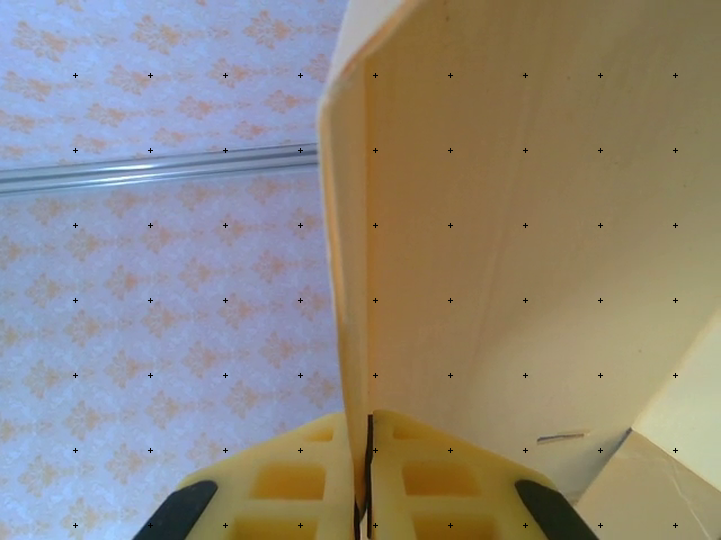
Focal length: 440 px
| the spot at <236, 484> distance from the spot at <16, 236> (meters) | 0.88 |
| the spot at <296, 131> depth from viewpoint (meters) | 0.73 |
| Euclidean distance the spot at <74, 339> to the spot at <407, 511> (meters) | 0.80 |
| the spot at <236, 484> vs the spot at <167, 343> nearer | spot at <236, 484> |
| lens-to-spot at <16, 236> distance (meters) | 0.73 |
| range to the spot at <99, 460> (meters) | 0.66 |
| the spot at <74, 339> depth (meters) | 0.70 |
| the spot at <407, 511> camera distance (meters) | 0.06 |
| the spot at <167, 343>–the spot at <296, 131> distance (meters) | 0.41 |
